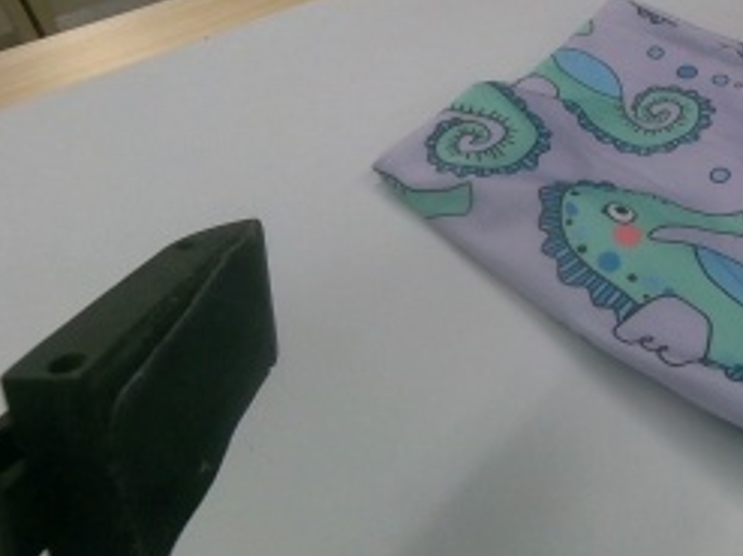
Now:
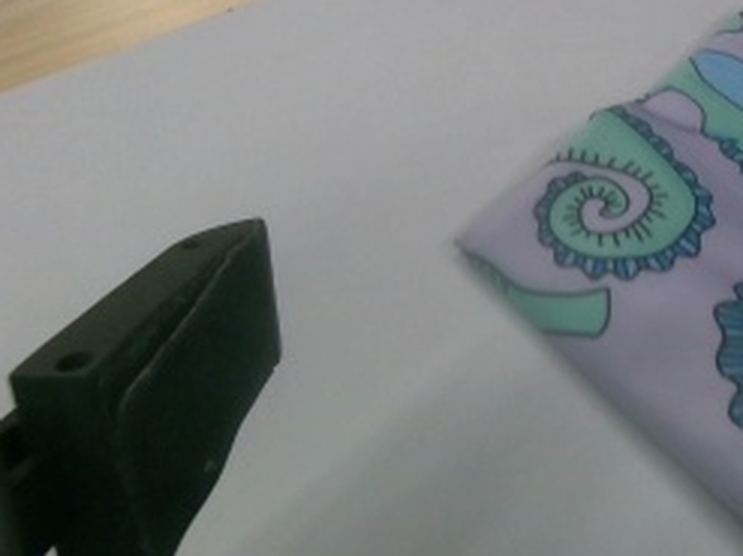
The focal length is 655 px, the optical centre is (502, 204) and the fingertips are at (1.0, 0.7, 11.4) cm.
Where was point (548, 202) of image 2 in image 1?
[436, 137]
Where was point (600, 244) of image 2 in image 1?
[467, 159]
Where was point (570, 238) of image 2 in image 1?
[448, 158]
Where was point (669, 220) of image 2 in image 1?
[516, 146]
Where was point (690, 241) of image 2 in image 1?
[530, 160]
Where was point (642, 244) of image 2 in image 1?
[496, 160]
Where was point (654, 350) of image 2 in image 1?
[497, 218]
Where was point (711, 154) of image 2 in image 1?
[557, 110]
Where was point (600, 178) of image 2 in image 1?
[473, 122]
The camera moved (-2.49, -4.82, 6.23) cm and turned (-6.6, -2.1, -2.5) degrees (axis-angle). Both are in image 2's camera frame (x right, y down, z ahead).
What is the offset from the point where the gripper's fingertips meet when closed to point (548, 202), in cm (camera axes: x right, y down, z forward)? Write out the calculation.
Same point in image 1: (436, 137)
Lens distortion: small
Corrected for the turn = (436, 137) rotated by (6.6, 2.1, 2.5) degrees = (464, 57)
Disparity in y = 57 - 202 = -145 px
Pixels from centre = 57 - 204 = -147 px
Depth = (focal length * move down - pixels from centre * move ahead) / disparity = (655 * (-4.82) - (-147) * 6.23) / (-145) = (-3157.1 - (-915.81)) / (-145) = -2241.29 / (-145) = 15.5 cm
Right of the camera = (x - centre x) * depth / focal length = (548 - 502) * 15.5 / 655 = 1.1 cm
Down from the camera = (y - centre y) * depth / focal length = (202 - 204) * 15.5 / 655 = 0.0 cm
Offset = (right, down, depth) - fingertips = (1.1, 0.0, 15.5) - (1.0, 0.7, 11.4) = (0.1, -0.7, 4.1) cm
Between the fingers? no
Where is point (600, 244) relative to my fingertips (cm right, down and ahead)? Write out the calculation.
Same point in image 1: (467, 159)
Lens distortion: small
Corrected for the turn = (467, 159) rotated by (6.6, 2.1, 2.5) degrees = (494, 81)
Disparity in y = 81 - 244 = -163 px
Pixels from centre = 81 - 204 = -123 px
Depth = (focal length * move down - pixels from centre * move ahead) / disparity = (655 * (-4.82) - (-123) * 6.23) / (-163) = (-3157.1 - (-766.29)) / (-163) = -2390.81 / (-163) = 14.7 cm
Right of the camera = (x - centre x) * depth / focal length = (600 - 502) * 14.7 / 655 = 2.2 cm
Down from the camera = (y - centre y) * depth / focal length = (244 - 204) * 14.7 / 655 = 0.9 cm
Offset = (right, down, depth) - fingertips = (2.2, 0.9, 14.7) - (1.0, 0.7, 11.4) = (1.2, 0.2, 3.3) cm
Between the fingers? no
